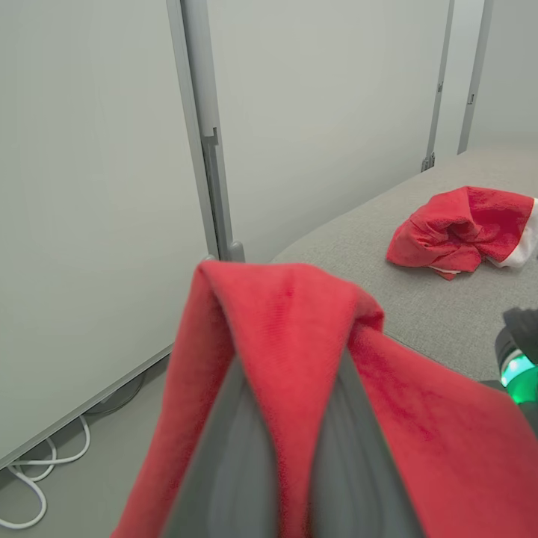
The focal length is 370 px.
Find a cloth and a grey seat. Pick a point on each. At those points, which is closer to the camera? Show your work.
Cloth: pixel (474, 223), depth ≈ 48.5 cm
Grey seat: pixel (444, 312), depth ≈ 43.4 cm
Depths: 43.4 < 48.5
Answer: grey seat
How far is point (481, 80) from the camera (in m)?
1.243
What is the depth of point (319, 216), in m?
1.078
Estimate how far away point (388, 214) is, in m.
0.664
